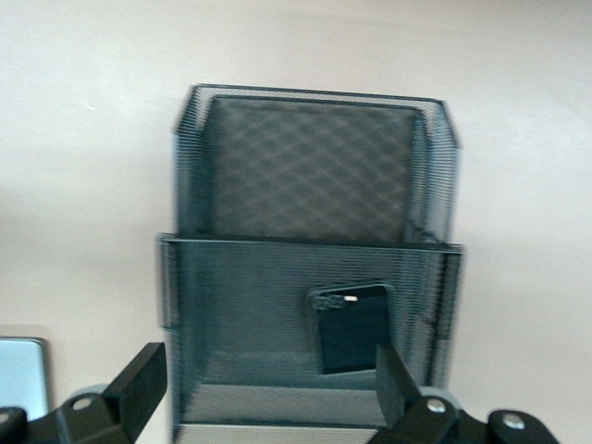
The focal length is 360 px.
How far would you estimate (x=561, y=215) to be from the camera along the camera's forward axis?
1.463ft

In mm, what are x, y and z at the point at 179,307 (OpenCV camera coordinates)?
(-108, 77, 326)

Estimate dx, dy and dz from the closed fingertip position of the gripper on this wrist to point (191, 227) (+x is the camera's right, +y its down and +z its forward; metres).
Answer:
(-0.093, -0.056, 0.187)

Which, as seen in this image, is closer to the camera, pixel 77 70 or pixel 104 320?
pixel 77 70

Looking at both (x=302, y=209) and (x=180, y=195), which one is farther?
(x=302, y=209)

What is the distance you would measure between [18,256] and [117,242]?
12.6 cm

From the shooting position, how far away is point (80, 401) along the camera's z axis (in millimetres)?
105

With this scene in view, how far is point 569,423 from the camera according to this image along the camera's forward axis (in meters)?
0.500

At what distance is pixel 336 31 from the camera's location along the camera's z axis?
40.3 centimetres

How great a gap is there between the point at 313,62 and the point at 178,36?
15.4 centimetres

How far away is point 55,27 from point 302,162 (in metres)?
0.314

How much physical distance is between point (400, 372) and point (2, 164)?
1.656 ft

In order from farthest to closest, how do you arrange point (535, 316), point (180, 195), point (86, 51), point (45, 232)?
point (535, 316) → point (45, 232) → point (86, 51) → point (180, 195)

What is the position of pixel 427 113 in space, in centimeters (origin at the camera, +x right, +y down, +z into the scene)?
(15.2, -12.9, 41.8)

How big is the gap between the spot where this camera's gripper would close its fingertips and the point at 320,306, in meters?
0.154

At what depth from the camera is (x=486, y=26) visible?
0.404 meters

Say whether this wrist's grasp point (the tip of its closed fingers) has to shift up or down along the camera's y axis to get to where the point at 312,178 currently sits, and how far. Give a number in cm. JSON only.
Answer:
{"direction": "up", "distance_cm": 11.4}

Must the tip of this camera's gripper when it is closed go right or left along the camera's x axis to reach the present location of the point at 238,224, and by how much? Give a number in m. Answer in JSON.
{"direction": "left", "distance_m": 0.063}

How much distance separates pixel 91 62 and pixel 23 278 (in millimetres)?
281

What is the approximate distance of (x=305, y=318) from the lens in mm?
345

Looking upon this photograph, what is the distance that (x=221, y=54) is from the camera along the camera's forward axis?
0.405 m

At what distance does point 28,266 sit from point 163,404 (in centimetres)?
25.1

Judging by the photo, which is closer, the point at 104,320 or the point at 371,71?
the point at 371,71

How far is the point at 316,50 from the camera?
406 mm

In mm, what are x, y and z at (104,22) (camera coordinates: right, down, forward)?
(-217, -225, 397)

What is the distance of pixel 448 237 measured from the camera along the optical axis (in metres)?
0.327

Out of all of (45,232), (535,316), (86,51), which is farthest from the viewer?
(535,316)
